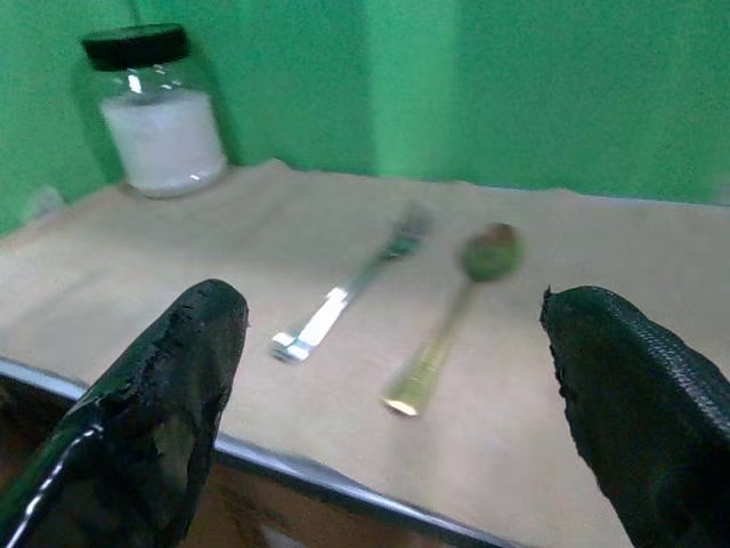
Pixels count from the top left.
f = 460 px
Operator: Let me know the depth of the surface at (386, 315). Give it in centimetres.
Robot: ~31 centimetres
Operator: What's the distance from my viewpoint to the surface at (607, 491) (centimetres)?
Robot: ~8 centimetres
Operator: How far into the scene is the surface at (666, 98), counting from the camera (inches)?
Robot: ~14 inches
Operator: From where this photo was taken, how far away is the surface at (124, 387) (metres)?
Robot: ~0.06 metres
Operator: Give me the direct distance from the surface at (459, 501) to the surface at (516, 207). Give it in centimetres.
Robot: ~28 centimetres
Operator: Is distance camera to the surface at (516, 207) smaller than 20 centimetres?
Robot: no
